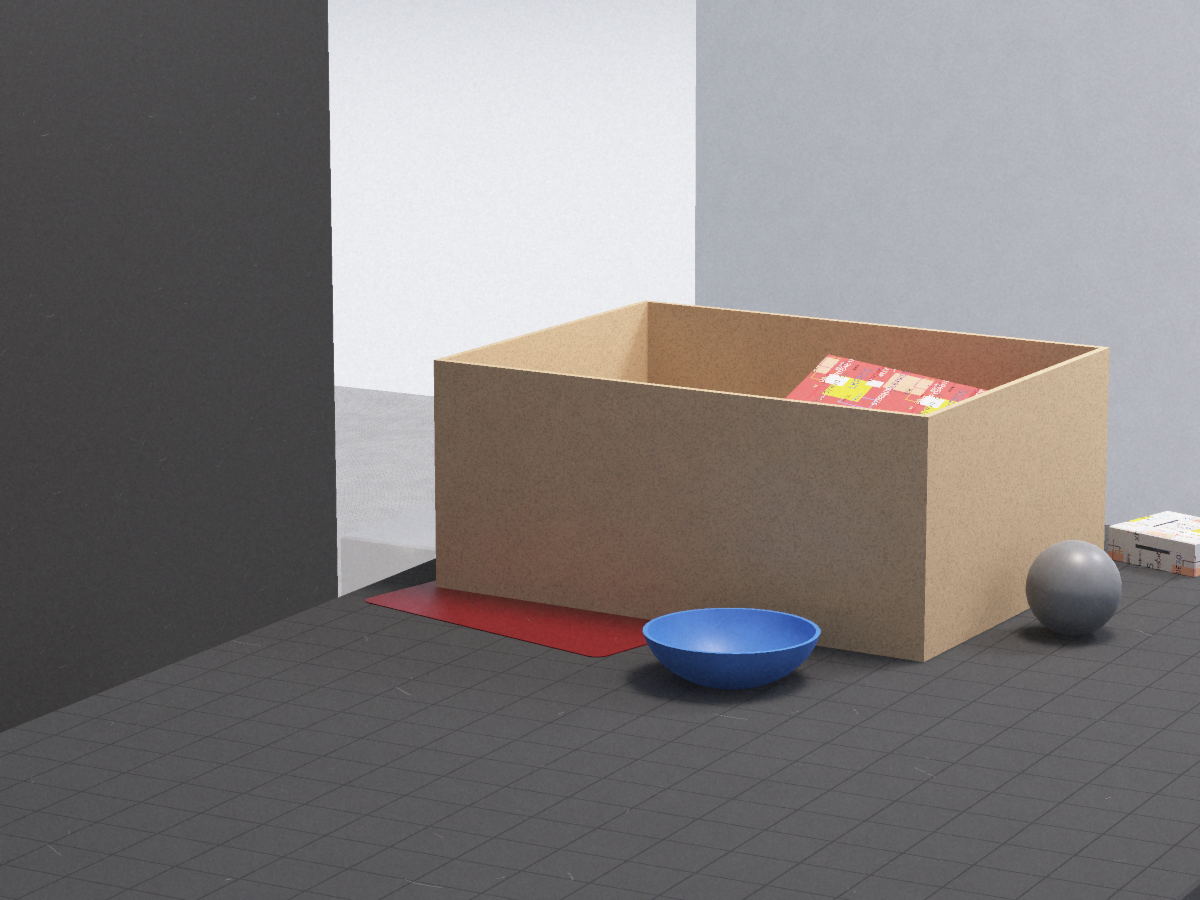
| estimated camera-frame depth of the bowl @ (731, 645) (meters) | 2.45 |
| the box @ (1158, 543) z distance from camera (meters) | 2.70 |
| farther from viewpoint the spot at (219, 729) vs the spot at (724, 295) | spot at (724, 295) |
